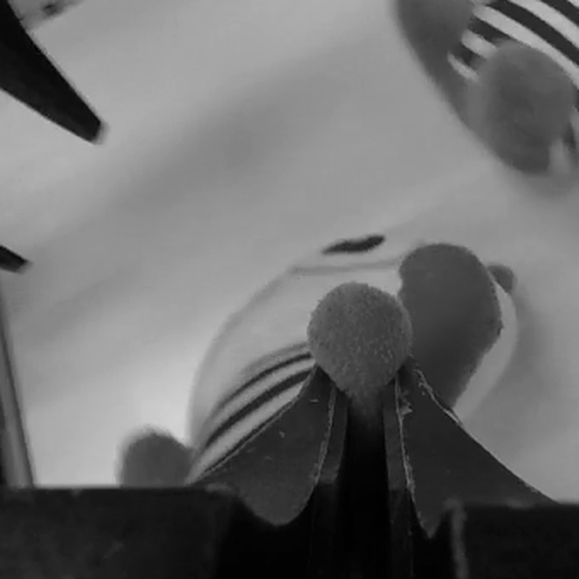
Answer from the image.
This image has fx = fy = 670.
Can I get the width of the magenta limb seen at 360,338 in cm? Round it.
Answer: 2 centimetres
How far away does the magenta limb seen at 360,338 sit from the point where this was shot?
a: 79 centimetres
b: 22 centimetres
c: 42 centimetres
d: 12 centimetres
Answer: d
